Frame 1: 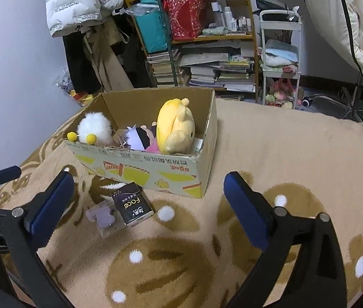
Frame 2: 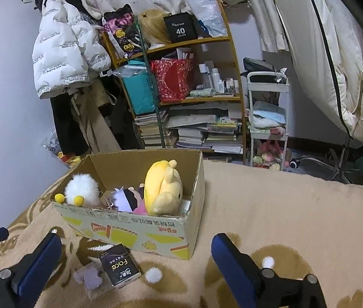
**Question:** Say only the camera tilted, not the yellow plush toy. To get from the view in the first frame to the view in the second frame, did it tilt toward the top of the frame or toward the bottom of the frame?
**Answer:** Toward the top of the frame

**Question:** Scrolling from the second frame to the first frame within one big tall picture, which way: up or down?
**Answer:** Down

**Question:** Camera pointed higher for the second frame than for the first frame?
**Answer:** Yes

